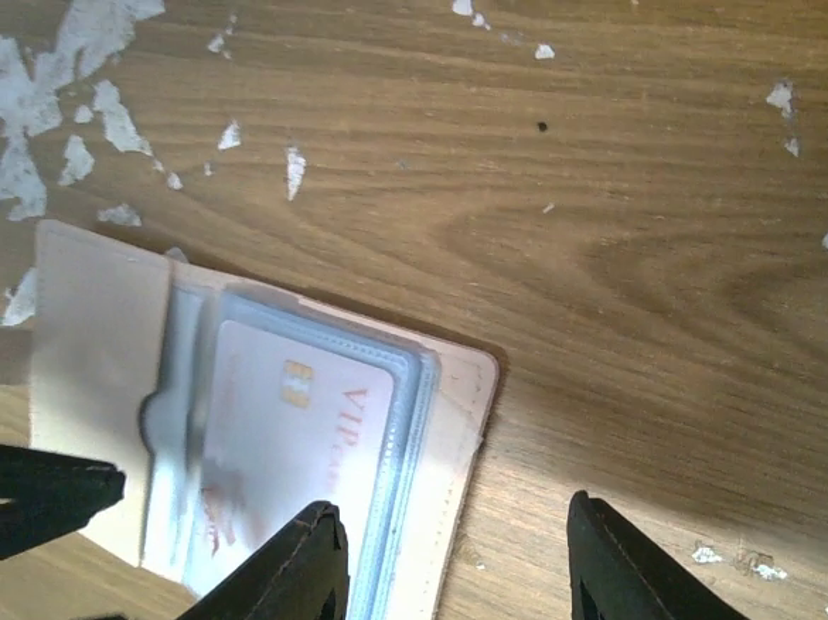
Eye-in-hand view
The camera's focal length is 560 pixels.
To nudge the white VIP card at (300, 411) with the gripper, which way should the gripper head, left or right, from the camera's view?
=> left
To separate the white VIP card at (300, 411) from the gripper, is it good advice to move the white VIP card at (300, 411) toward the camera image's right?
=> no
